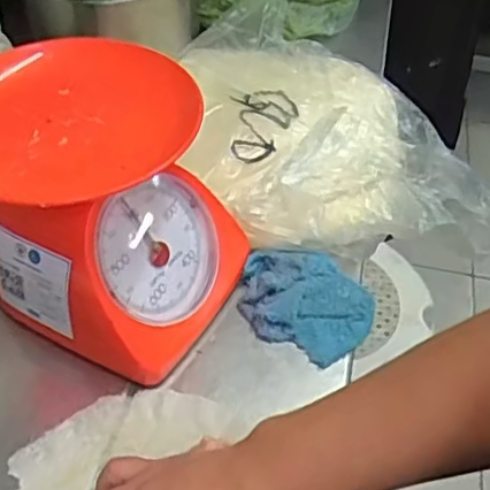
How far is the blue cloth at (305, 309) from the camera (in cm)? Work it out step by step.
Edge pixels: (237, 307), (375, 307)
Actual span ≈ 10.3 cm
Span in the image = 375 − 237 = 138 px
Focal length ≈ 710 px
Depth = focal length × actual span / span in the image = 710 × 10.3 / 138 = 53.0 cm
